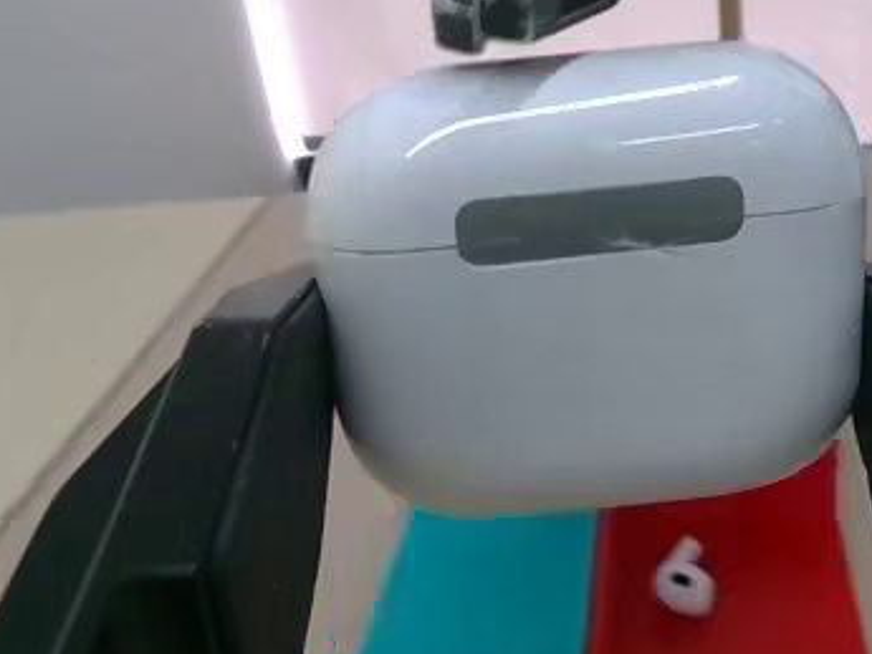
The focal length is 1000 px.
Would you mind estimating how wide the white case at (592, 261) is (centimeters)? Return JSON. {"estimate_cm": 4.9}
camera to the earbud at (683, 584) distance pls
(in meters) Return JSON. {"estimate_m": 0.308}
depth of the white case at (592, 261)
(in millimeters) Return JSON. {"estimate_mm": 88}
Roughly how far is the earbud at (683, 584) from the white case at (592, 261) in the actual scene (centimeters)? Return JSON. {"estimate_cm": 24.9}
